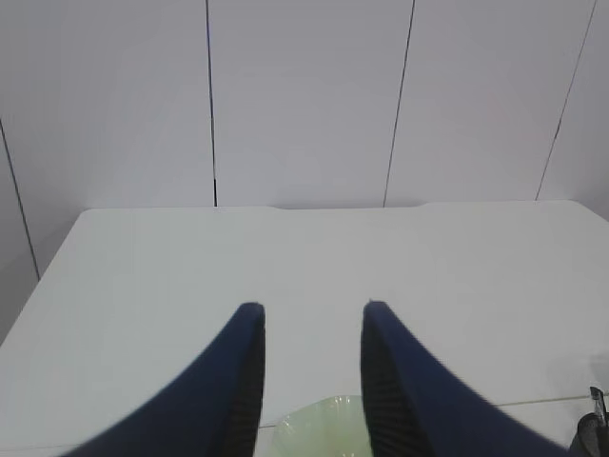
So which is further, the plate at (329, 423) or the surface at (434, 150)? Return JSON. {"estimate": "surface at (434, 150)"}
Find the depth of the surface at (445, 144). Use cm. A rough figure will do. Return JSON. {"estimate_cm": 98}
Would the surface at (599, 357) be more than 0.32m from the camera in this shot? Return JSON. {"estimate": true}
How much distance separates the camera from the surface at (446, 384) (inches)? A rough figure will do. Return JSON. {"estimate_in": 3}
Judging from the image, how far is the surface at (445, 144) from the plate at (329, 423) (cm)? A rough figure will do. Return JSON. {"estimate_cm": 66}
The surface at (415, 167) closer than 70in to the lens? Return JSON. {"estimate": true}
